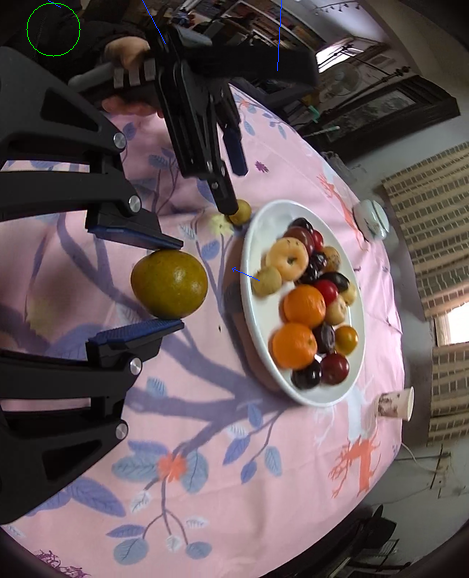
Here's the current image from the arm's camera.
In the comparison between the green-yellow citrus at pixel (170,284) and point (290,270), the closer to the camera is the green-yellow citrus at pixel (170,284).
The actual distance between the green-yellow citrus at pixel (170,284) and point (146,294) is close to 0.6 in.
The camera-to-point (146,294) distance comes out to 4.2 in.
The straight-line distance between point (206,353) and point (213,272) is 2.8 in.
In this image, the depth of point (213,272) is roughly 7.9 in.
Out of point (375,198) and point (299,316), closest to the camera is point (299,316).
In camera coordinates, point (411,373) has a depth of 30.7 in.
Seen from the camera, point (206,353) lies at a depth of 6.9 in.
